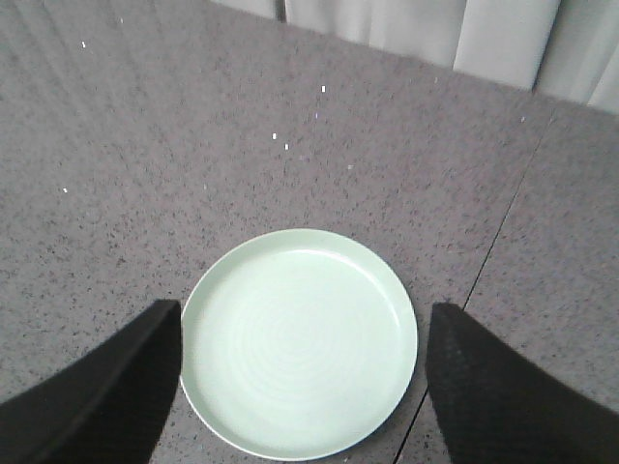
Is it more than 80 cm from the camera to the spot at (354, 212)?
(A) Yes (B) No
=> B
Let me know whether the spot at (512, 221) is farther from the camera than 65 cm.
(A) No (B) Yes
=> A
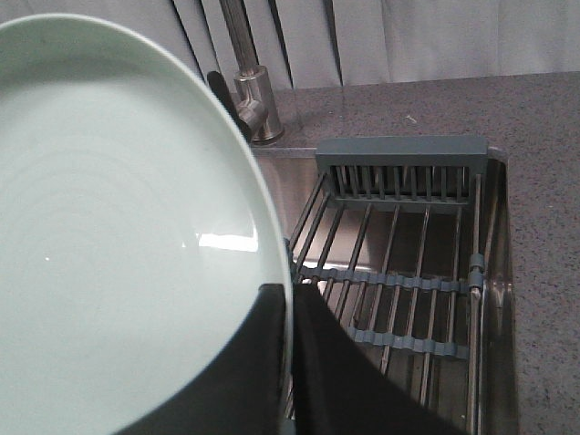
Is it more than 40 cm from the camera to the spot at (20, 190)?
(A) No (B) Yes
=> A
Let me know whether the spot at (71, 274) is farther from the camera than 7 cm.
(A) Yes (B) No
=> A
